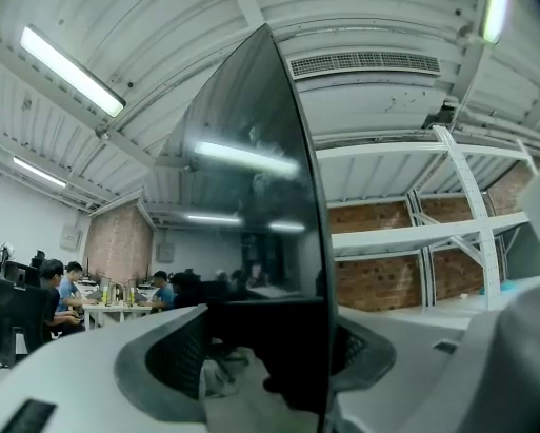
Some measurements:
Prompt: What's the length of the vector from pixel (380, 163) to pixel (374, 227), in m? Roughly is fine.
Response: About 0.54 metres apart.

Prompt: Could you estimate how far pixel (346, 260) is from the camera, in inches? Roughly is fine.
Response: Estimated at 43 inches.

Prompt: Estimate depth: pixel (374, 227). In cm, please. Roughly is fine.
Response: I'd estimate 112 centimetres.

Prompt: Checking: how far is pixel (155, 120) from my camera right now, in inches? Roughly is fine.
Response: Roughly 55 inches.

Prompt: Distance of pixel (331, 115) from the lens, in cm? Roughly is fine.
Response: Its depth is about 120 centimetres.

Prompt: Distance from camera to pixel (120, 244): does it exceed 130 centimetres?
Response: Yes

